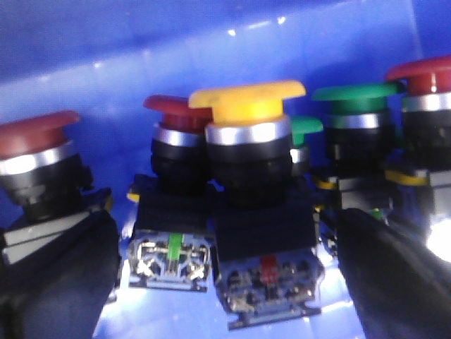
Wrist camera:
(1) Robot, how far are your fingertips from the red button near (30,135)? Reply in plain English.
Solution: Distance from the fingertips to the red button near (30,135): 3.2 inches.
(2) How big is the gap between the gripper tips and the yellow button near (252,104)? Answer in a sentence.
Solution: Measured from the fingertips, the yellow button near (252,104) is 2.0 inches away.
